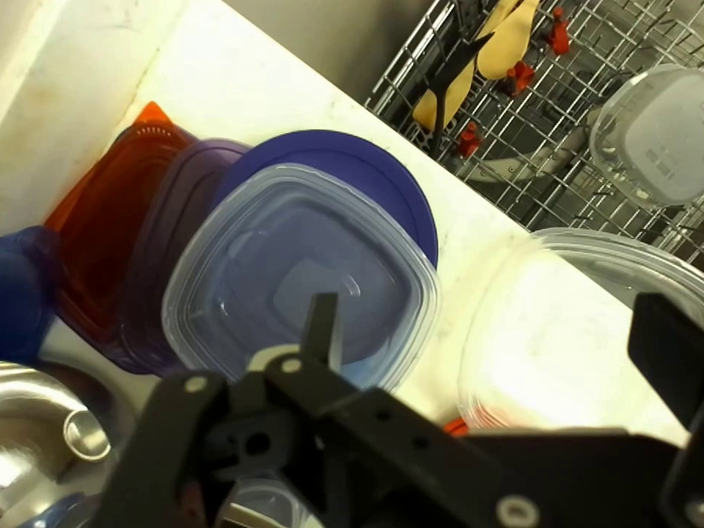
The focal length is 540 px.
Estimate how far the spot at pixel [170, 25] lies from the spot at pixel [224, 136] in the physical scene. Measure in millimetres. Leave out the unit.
102

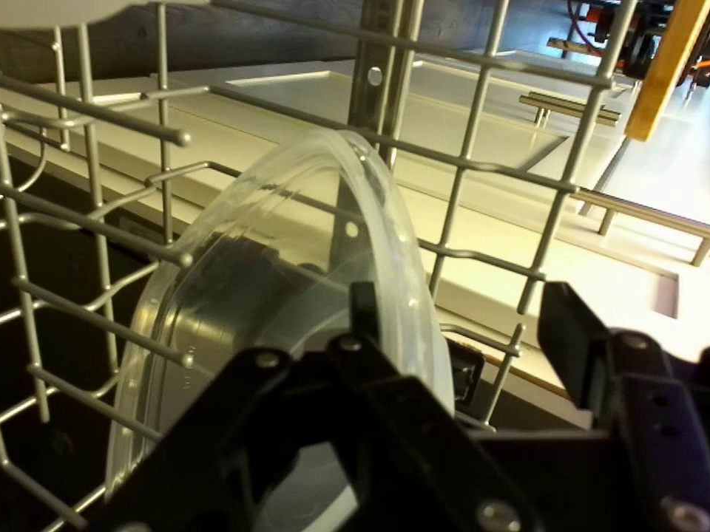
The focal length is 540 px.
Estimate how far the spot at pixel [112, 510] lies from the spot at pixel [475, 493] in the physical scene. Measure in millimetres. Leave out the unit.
52

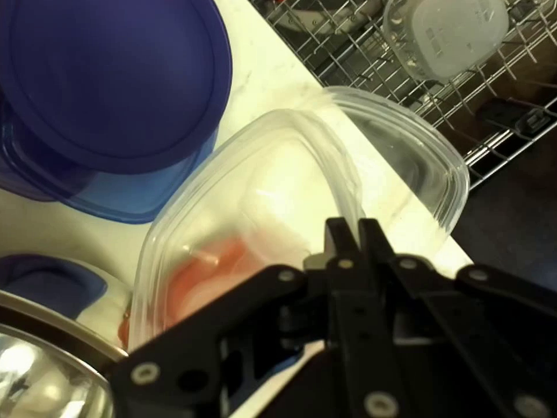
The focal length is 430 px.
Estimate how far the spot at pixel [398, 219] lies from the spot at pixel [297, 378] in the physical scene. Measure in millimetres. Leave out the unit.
351

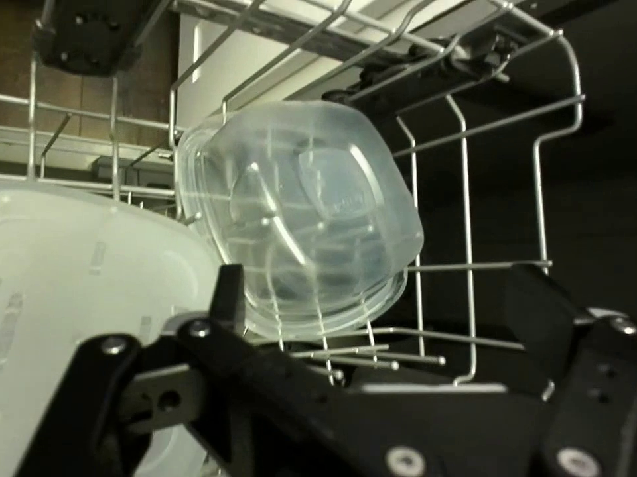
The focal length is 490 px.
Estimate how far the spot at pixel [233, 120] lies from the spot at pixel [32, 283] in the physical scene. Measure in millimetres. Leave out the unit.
157

